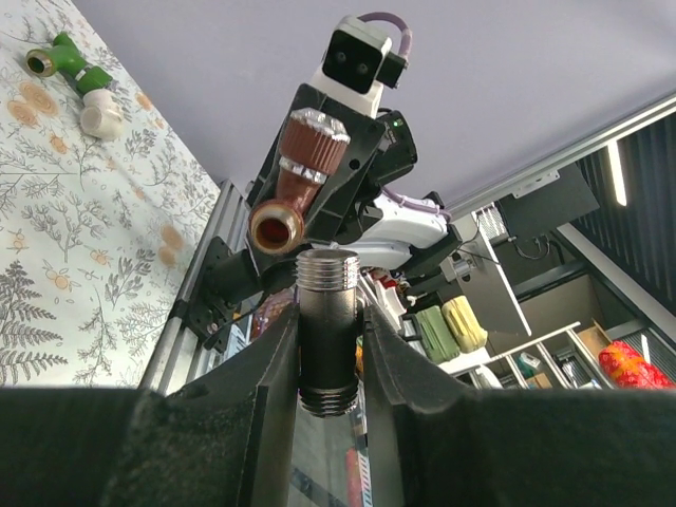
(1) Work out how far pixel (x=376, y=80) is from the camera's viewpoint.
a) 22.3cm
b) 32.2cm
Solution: b) 32.2cm
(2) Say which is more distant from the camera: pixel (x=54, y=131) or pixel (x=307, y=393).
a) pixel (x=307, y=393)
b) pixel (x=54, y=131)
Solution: b) pixel (x=54, y=131)
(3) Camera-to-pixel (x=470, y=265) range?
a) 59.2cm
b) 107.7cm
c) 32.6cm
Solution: b) 107.7cm
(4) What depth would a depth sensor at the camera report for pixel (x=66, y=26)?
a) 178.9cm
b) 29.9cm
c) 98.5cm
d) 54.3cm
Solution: d) 54.3cm
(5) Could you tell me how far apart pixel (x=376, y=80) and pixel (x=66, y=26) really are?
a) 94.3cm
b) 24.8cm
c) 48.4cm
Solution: c) 48.4cm
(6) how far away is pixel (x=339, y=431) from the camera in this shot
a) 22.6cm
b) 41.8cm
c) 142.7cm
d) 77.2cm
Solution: d) 77.2cm
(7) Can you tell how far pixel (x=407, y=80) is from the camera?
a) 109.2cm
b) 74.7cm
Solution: b) 74.7cm
